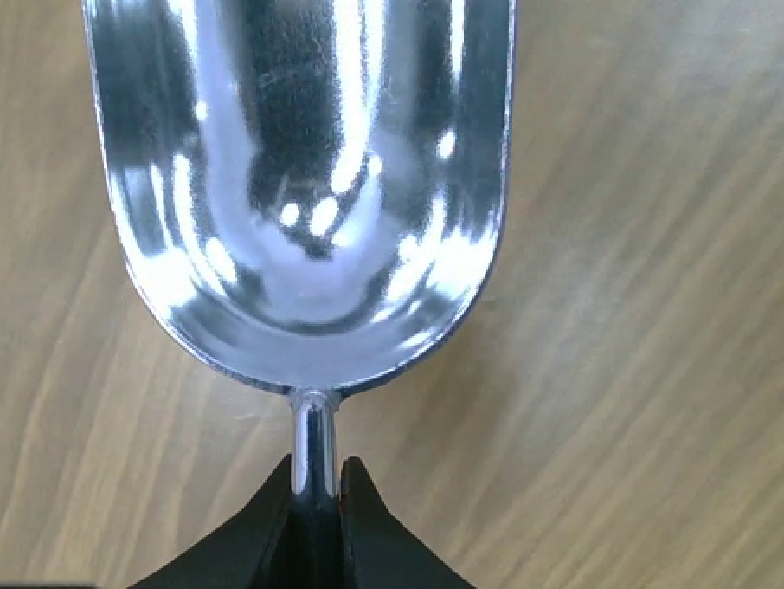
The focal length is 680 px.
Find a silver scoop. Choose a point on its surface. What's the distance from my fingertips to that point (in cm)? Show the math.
Where the fingertips would meet: at (321, 471), depth ≈ 14.9 cm
Silver scoop: at (305, 116), depth ≈ 10.0 cm
Ahead = object depth − fingertip depth = 10.0 − 14.9 = -4.9 cm
Right of the fingertips ≈ 0.0 cm
Down from the fingertips ≈ -5.8 cm
Distance = √(ahead² + right² + down²) = √((-4.9)² + 0.0² + (-5.8)²) = 7.6 cm
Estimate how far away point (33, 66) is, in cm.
15.5
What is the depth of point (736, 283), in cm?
15.1
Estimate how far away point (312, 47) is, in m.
0.097
